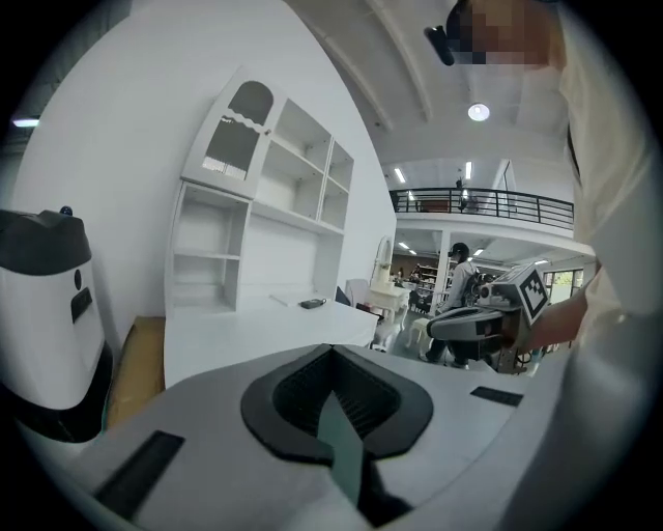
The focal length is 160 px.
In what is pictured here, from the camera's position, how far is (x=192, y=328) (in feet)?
1.334

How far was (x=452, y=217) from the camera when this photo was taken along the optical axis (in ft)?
11.335

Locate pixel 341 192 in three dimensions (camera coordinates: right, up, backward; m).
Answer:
(0.081, 0.548, -1.115)

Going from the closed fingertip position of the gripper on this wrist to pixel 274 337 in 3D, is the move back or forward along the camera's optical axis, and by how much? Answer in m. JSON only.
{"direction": "forward", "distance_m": 0.400}

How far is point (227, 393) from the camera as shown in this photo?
0.044 m

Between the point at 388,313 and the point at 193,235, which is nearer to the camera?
the point at 193,235

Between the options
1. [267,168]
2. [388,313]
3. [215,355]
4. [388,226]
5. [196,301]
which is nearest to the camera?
[215,355]

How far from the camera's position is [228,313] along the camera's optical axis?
0.588 m

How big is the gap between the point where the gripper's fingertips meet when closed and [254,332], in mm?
528

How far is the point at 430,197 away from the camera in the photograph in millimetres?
4077

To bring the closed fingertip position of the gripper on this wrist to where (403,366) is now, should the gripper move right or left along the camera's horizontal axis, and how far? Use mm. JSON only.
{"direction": "right", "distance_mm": 29}

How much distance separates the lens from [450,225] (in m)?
3.506

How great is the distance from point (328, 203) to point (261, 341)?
3.564 feet

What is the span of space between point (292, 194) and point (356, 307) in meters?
1.323

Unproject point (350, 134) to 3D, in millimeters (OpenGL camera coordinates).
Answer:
(221, 1440, -1418)

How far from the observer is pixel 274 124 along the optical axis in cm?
57.4

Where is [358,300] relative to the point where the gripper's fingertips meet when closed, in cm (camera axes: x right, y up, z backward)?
(31.9, -36.0, -164.9)

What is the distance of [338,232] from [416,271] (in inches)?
211.17

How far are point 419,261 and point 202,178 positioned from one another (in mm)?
6390

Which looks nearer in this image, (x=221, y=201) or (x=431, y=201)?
(x=221, y=201)

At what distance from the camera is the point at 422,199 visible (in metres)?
4.244

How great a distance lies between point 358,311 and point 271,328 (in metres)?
0.606

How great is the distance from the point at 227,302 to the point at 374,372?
83.8cm

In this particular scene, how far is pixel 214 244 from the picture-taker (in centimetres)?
70.4

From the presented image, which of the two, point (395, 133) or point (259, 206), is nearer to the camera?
point (259, 206)

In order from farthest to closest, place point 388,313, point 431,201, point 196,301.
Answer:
point 431,201, point 388,313, point 196,301

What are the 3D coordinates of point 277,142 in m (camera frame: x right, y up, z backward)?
(-0.261, 0.596, -0.624)
